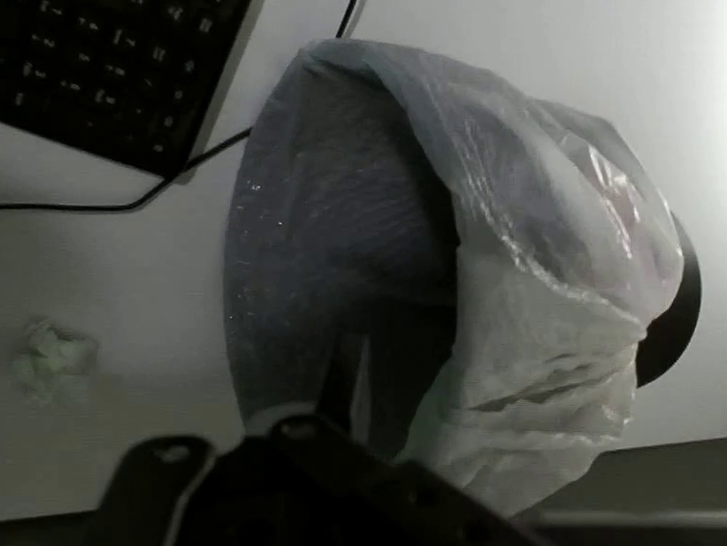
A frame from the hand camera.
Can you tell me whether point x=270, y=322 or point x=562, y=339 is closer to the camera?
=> Point x=562, y=339.
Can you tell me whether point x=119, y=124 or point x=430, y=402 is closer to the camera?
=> Point x=430, y=402.
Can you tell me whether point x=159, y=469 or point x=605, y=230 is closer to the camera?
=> Point x=159, y=469.
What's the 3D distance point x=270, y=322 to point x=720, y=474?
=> 0.668 m.
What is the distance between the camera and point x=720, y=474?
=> 0.880 m.
